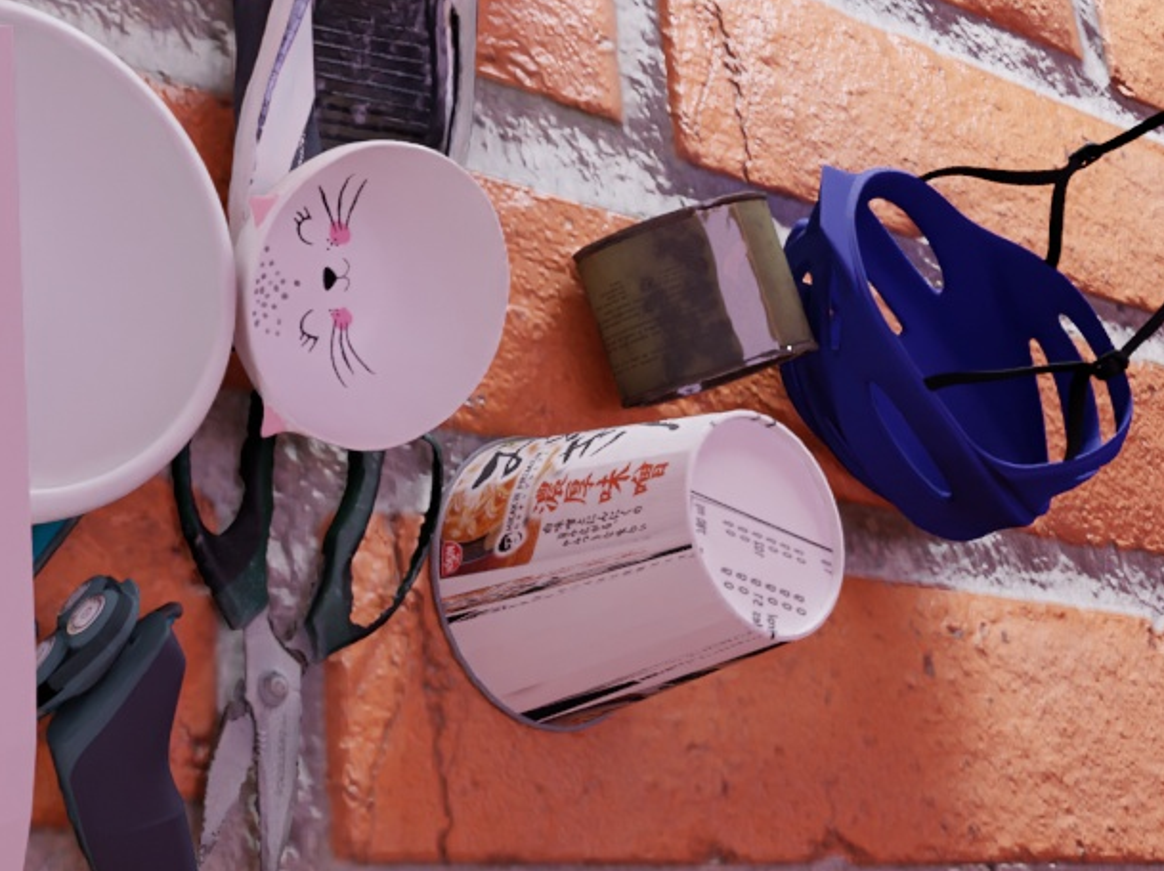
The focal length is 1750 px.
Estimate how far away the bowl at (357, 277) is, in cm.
65.6
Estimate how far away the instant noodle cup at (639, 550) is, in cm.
68.8
